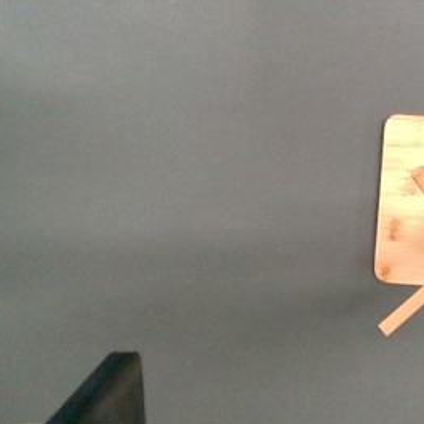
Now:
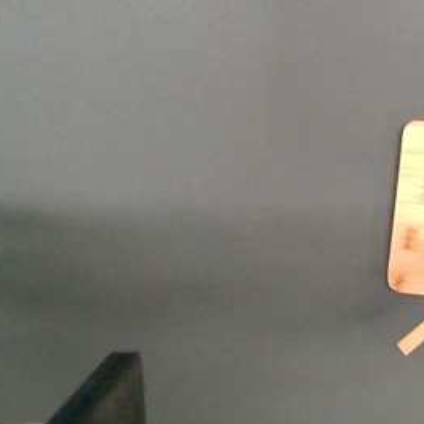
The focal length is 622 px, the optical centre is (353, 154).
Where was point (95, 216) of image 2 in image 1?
[89, 216]
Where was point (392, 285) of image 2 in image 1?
[379, 275]
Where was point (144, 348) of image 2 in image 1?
[142, 346]
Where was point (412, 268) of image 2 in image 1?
[397, 258]
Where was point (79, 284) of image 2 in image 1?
[75, 283]
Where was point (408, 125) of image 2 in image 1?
[389, 119]
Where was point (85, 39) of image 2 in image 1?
[76, 45]
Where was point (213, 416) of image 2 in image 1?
[209, 410]
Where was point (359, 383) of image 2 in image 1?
[350, 373]
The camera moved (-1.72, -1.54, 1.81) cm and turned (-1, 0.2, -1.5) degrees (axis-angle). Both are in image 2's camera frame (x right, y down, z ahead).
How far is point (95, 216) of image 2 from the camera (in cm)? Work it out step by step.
Match in image 1: (89, 216)
Lens distortion: small
With the camera's turn undone = (89, 216) rotated by (1, -0.2, 1.5) degrees = (85, 198)
Shift in y = 198 − 216 = -18 px
Pixels from centre = 198 − 154 = 44 px
Depth = (focal length × move down − pixels from centre × move ahead) / shift = (622 × (-1.54) − 44 × 1.81) / (-18) = (-957.88 − 79.64) / (-18) = -1037.52 / (-18) = 57.6 cm
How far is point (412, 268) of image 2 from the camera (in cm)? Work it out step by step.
Match in image 1: (397, 258)
Lens distortion: small
With the camera's turn undone = (397, 258) rotated by (1, -0.2, 1.5) degrees = (392, 248)
Shift in x = 392 − 412 = -20 px
Pixels from centre = 392 − 353 = 39 px
Depth = (focal length × move right − pixels from centre × move ahead) / shift = (622 × (-1.72) − 39 × 1.81) / (-20) = (-1069.84 − 70.59) / (-20) = -1140.43 / (-20) = 57.0 cm
